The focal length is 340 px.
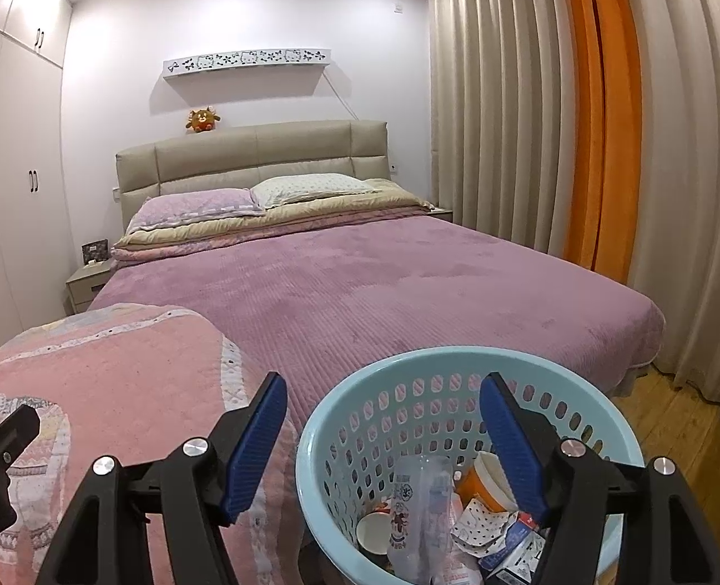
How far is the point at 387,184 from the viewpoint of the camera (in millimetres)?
2018

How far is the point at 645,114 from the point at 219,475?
1743mm

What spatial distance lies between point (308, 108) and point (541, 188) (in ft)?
5.24

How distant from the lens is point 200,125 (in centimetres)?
182.0

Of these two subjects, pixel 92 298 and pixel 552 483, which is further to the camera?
pixel 92 298

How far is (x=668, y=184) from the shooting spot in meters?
0.92

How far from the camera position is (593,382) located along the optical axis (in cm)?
66.2

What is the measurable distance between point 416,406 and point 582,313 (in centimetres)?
63.7

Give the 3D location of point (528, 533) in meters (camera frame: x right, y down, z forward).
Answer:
(0.148, 0.220, 0.227)

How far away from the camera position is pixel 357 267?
1.10 metres

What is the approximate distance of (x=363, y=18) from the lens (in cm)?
195.4

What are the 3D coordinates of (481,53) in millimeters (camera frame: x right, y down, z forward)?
(717, -1489, 1647)

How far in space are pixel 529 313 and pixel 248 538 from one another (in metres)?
0.77

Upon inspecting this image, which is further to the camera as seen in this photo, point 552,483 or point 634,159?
point 634,159

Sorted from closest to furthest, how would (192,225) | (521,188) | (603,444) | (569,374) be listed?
(603,444)
(569,374)
(192,225)
(521,188)

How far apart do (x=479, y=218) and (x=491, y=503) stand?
2044 millimetres

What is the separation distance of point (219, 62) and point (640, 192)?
2.46 meters

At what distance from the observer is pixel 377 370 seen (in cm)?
31.0

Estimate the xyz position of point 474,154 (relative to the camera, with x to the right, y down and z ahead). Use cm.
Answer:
(73.6, -91.0, 203.4)

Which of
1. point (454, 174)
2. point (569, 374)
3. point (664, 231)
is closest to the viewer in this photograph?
point (569, 374)

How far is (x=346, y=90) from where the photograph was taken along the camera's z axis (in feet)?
7.06

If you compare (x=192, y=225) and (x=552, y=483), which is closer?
(x=552, y=483)

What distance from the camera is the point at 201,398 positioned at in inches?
9.99
